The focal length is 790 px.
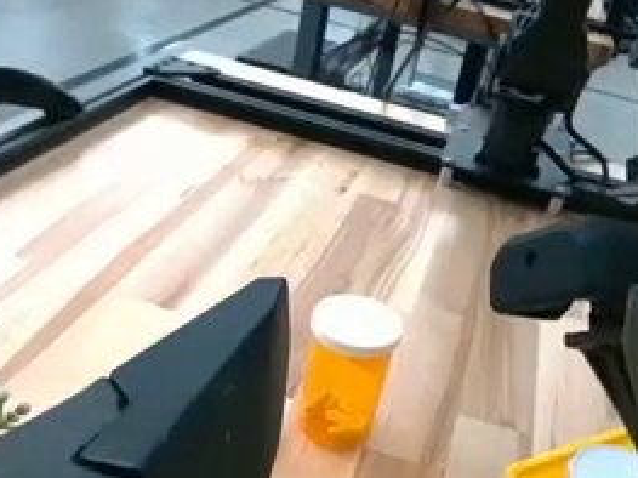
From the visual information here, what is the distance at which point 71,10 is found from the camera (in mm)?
4003

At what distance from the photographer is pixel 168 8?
4.356 m

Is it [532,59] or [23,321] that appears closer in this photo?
[23,321]

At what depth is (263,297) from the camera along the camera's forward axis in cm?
10.0

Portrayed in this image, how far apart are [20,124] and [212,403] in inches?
24.95

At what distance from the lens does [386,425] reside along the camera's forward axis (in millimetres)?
427

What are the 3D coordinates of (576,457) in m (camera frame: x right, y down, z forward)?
(0.107, 0.091, 0.323)

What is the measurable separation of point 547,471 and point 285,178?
1.326 feet

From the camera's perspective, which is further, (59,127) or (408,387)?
(59,127)

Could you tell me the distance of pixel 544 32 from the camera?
651mm

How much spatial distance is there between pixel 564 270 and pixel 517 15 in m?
0.491

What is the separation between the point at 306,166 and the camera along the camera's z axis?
2.379 feet

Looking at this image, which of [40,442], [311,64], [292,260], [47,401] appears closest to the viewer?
[40,442]

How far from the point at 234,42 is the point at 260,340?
13.117ft

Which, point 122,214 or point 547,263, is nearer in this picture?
point 547,263

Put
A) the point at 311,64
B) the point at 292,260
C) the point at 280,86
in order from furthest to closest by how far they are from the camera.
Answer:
1. the point at 311,64
2. the point at 280,86
3. the point at 292,260

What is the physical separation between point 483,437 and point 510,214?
314 mm

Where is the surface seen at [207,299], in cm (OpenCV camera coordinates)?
(-6.8, 3.7, 50.5)

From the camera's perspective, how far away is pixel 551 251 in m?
0.251

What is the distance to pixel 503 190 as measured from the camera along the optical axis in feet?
2.402

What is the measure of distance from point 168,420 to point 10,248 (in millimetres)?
486

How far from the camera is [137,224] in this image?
576 millimetres

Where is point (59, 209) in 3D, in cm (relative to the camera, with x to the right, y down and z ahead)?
(-18.1, -2.2, 57.5)
